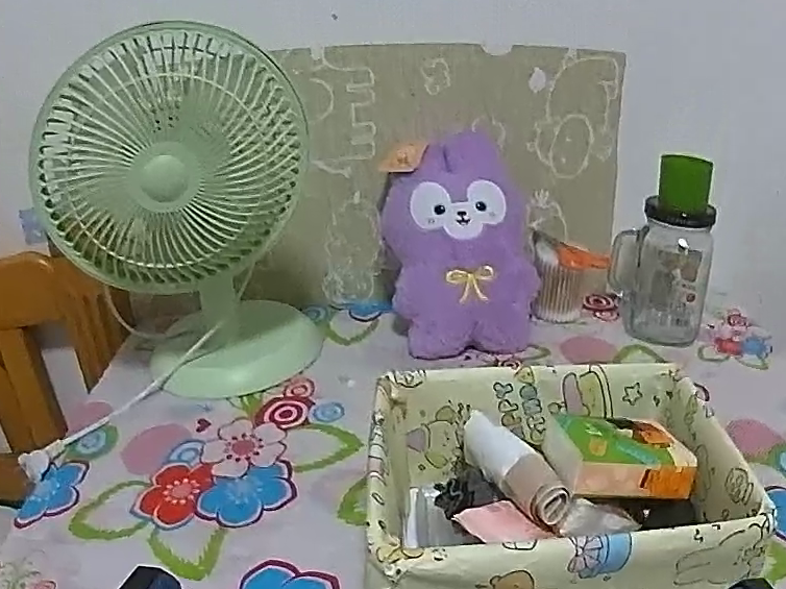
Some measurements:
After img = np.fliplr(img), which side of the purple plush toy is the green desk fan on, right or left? right
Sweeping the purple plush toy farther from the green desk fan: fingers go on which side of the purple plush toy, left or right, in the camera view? left
